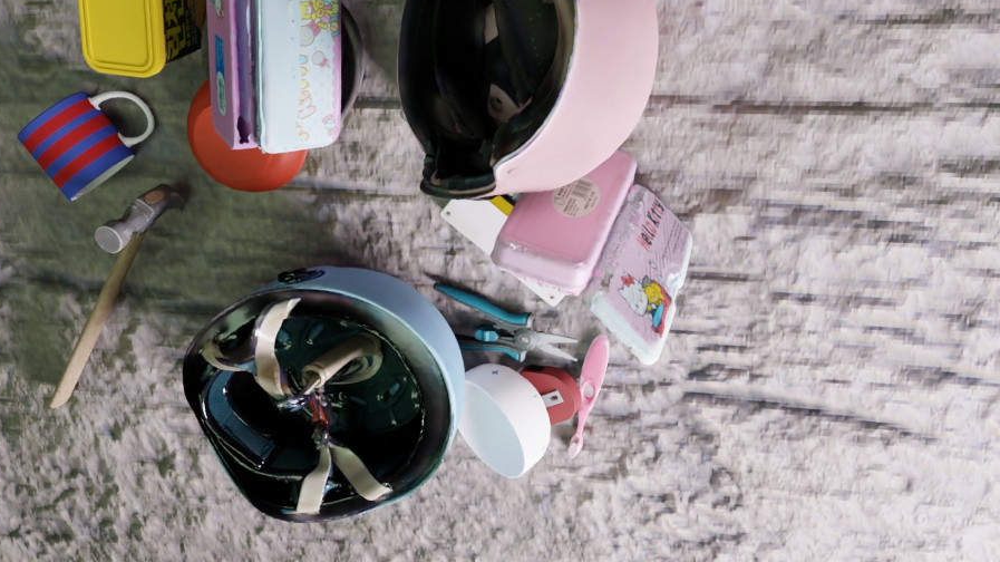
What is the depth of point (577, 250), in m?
0.772
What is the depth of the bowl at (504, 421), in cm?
95.1
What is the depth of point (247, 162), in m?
0.930
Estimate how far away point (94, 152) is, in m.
0.933
